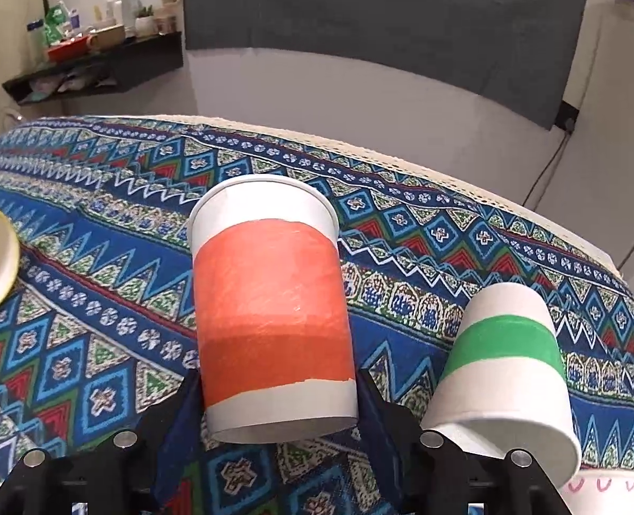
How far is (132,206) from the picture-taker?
0.733ft

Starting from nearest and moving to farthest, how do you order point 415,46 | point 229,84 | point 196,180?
point 196,180 → point 415,46 → point 229,84

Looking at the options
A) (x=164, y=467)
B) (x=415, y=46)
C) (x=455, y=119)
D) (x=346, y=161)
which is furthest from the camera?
(x=455, y=119)

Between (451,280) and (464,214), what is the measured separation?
74 mm

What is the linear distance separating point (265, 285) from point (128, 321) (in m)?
0.102

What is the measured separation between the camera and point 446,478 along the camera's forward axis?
0.059m

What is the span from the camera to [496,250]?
221mm

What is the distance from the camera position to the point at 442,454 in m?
0.068

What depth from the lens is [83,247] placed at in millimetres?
186

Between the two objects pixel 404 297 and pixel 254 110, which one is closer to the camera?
pixel 404 297

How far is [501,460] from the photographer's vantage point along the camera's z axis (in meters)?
0.067

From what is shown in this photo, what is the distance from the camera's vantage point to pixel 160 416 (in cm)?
7.6

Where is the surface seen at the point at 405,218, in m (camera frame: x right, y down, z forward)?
(0.071, -0.032, 0.256)

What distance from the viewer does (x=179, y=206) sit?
223 mm

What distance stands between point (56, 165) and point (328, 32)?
0.791m

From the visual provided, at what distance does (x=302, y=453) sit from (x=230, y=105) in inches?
42.52

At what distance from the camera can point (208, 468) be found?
0.358ft

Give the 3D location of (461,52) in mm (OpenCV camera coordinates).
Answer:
(411, -568, 700)

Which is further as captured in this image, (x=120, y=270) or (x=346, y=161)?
(x=346, y=161)

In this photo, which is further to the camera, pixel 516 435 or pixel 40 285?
pixel 40 285

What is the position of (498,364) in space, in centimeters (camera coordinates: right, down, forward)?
(6.5, 3.5, 9.8)

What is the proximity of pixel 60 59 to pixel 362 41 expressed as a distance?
0.916 meters
